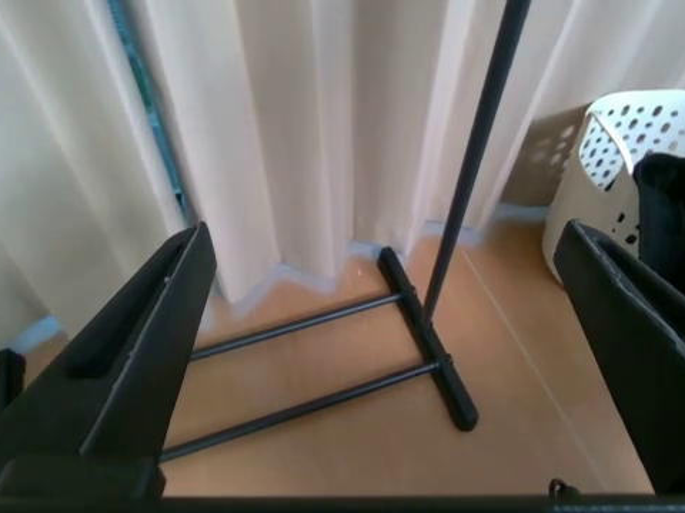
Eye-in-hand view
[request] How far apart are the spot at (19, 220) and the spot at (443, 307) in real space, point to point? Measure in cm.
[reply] 76.2
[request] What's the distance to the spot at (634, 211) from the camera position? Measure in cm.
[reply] 74.7
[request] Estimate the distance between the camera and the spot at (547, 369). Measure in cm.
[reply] 90.3
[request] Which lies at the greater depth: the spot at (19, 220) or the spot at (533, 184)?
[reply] spot at (533, 184)
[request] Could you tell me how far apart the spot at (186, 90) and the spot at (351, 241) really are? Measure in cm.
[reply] 54.1
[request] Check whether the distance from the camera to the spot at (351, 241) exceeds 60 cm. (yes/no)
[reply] yes
